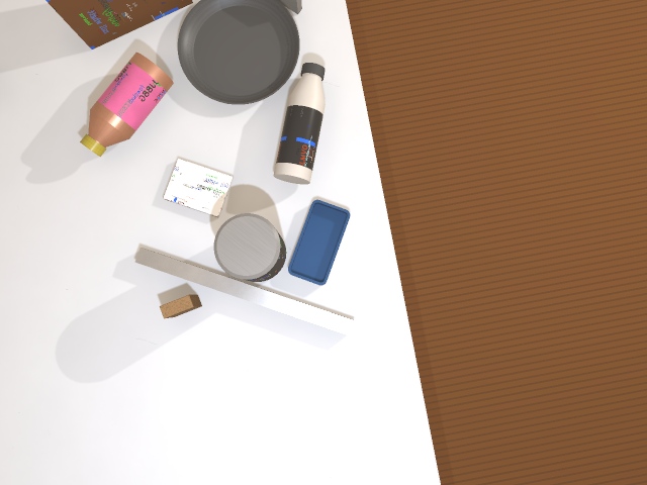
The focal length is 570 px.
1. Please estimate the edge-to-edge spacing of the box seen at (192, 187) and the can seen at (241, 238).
about 0.032 m
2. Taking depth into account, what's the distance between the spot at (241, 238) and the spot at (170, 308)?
about 0.134 m
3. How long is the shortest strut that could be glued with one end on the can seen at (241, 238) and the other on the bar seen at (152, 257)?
about 0.004 m
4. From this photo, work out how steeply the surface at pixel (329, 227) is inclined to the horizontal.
about 0°
